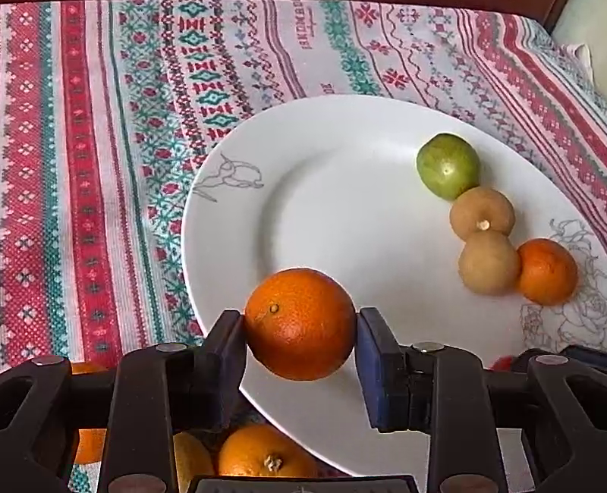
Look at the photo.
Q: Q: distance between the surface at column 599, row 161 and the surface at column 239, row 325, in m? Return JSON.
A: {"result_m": 0.294}
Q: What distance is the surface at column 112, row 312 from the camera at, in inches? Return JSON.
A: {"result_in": 7.9}
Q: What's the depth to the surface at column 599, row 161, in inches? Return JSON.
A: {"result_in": 13.1}
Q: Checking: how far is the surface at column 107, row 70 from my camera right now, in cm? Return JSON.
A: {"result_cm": 27.7}
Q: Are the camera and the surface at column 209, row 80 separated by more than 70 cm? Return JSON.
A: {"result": false}
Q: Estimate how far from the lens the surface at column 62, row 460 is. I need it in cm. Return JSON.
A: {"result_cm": 8.0}
